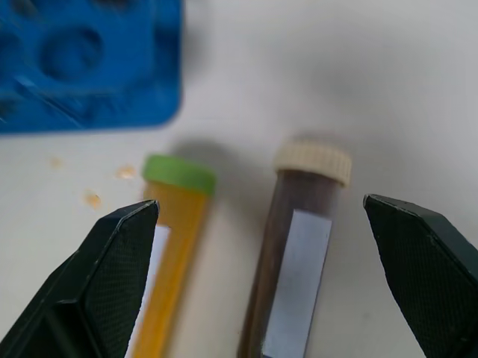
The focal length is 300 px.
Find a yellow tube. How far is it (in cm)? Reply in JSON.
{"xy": [166, 261], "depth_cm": 11.9}
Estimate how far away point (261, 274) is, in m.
0.119
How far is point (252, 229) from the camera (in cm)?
13.8
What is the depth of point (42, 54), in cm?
11.8
